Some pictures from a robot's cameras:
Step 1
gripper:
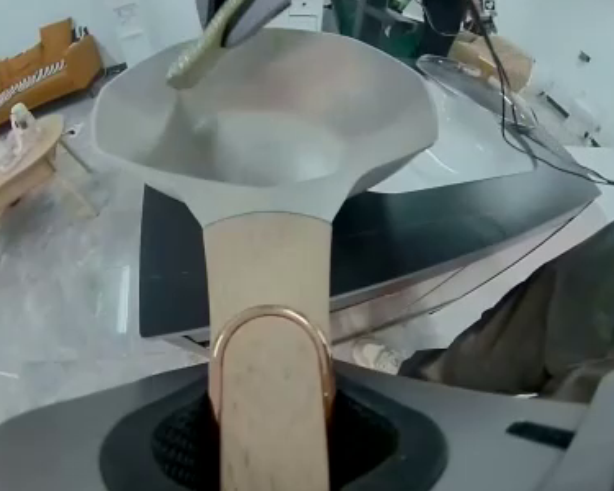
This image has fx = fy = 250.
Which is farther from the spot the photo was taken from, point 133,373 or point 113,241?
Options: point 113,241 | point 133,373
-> point 113,241
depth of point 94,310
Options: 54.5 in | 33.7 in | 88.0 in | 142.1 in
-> 33.7 in
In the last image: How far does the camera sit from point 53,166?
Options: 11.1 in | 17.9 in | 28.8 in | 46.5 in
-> 28.8 in
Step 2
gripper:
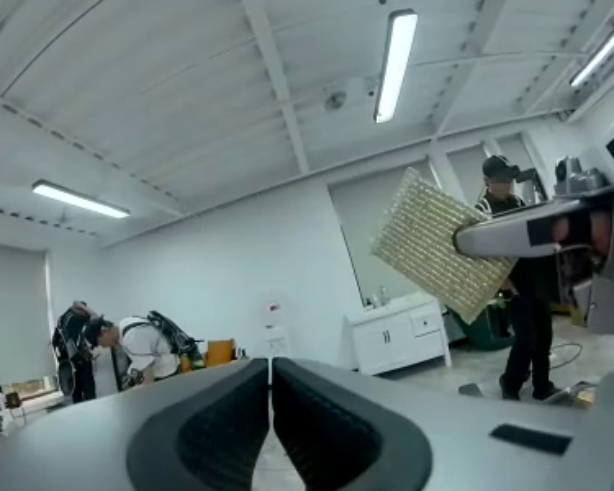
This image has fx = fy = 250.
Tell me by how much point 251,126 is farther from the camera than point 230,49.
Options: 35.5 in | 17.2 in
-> 35.5 in
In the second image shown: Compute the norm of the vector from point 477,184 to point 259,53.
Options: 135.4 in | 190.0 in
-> 135.4 in
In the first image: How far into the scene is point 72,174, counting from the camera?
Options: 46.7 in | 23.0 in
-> 46.7 in
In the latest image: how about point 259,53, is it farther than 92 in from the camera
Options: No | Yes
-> No
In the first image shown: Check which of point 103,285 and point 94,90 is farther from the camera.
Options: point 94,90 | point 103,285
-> point 94,90
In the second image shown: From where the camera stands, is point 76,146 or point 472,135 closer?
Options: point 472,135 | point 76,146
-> point 76,146
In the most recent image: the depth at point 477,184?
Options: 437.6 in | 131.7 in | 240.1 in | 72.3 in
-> 131.7 in
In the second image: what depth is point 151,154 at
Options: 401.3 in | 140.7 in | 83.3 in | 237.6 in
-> 83.3 in
